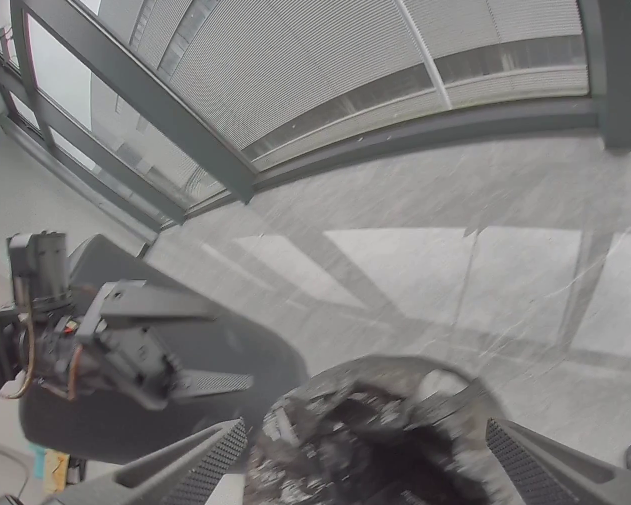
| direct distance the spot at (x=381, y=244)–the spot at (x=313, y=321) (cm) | 23.6 |
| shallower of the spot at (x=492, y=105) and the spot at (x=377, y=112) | spot at (x=492, y=105) |
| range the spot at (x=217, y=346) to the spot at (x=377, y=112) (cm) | 81.2 |
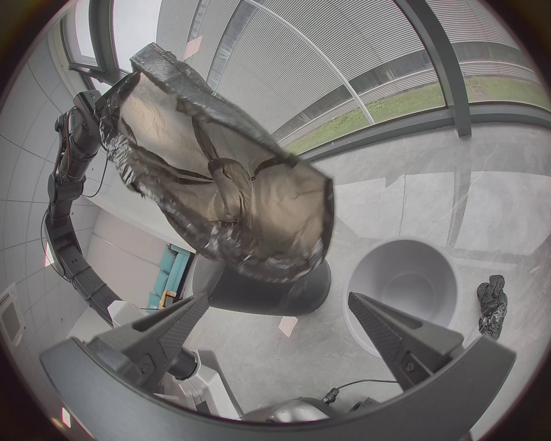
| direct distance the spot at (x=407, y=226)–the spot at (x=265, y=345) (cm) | 83.1 |
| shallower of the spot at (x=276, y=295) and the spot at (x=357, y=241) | spot at (x=276, y=295) |
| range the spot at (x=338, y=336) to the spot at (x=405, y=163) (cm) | 74.3 |
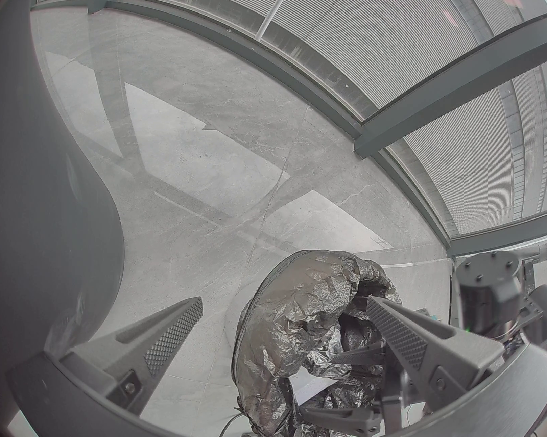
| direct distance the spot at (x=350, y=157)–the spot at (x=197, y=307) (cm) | 72.9 |
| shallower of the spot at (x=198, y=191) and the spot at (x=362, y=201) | spot at (x=198, y=191) |
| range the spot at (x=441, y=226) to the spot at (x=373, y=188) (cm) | 95.3 |
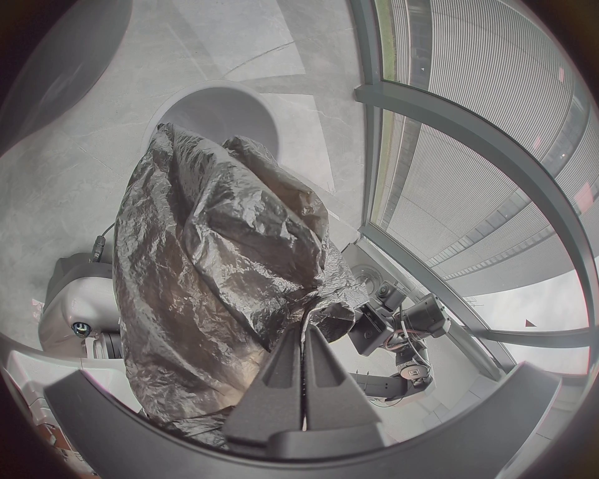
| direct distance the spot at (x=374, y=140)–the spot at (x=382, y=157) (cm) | 19.0 |
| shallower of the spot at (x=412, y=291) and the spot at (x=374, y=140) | spot at (x=374, y=140) |
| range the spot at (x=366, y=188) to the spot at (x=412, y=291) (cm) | 139.0 |
